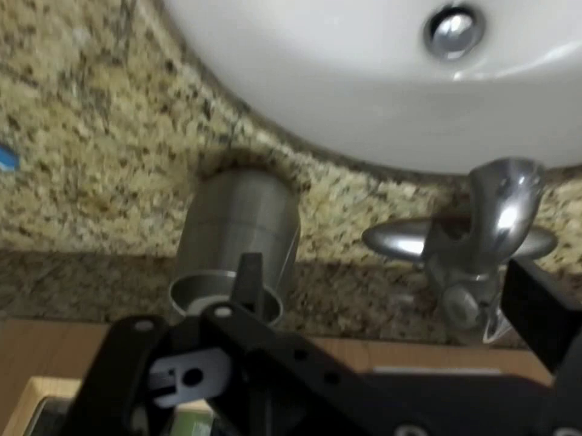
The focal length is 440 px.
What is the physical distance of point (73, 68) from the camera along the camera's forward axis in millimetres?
300

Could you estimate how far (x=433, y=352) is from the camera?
37.3 cm

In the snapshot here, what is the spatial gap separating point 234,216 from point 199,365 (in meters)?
0.199

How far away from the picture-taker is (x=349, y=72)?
0.282 m

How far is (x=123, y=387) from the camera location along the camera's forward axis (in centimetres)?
8.7

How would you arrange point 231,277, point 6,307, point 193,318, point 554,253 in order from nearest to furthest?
point 193,318
point 231,277
point 554,253
point 6,307

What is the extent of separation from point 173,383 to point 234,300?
2.6cm

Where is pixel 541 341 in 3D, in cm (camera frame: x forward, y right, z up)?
(13.5, 7.7, -3.8)

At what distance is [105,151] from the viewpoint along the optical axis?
35.7 centimetres

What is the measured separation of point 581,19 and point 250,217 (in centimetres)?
22.7

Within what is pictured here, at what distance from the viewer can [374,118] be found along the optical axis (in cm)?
30.7

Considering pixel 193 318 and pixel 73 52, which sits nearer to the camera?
pixel 193 318

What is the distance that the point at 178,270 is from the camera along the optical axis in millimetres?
297

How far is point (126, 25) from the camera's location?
0.272 m

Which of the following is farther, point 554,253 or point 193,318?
point 554,253

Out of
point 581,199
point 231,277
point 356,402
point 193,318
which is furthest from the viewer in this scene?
point 581,199

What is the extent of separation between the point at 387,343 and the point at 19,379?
31.9 cm

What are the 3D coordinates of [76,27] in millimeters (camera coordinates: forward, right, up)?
(277, -131, 117)

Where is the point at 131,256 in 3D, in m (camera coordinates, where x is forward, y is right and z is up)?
(0.472, -0.167, -0.040)

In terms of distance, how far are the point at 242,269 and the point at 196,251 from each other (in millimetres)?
161

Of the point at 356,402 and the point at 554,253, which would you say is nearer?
the point at 356,402

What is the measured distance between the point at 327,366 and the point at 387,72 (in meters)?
0.233

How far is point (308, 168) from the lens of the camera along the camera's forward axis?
346 mm
